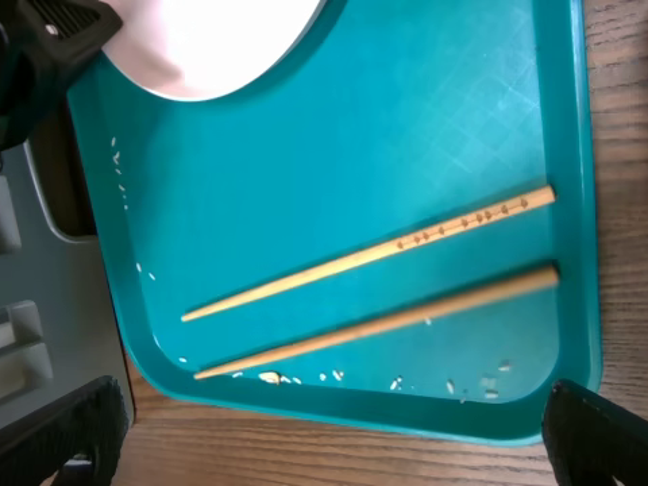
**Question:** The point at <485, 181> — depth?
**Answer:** 7.7 in

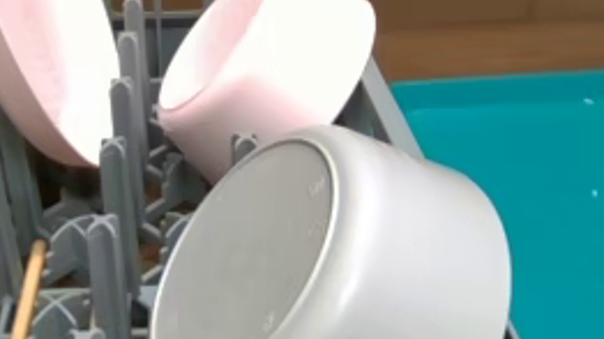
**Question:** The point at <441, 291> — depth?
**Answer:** 7.5 in

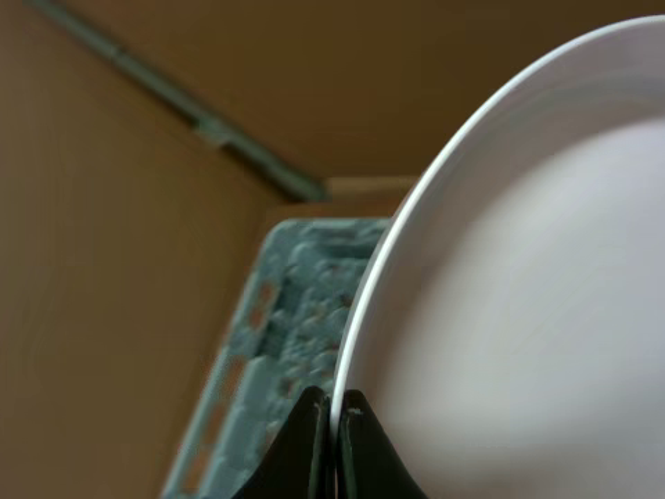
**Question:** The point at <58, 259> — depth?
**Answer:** 22.1 in

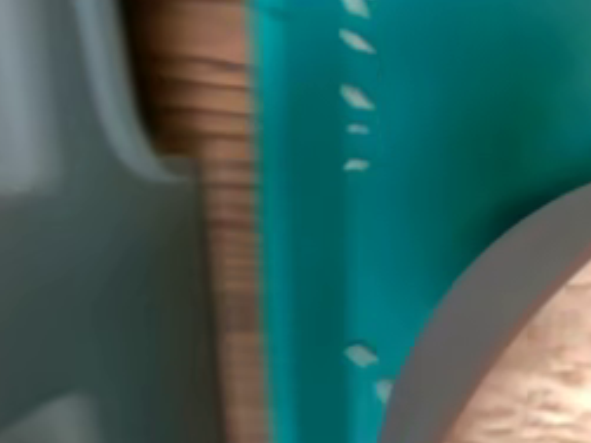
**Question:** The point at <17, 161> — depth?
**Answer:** 4.9 in

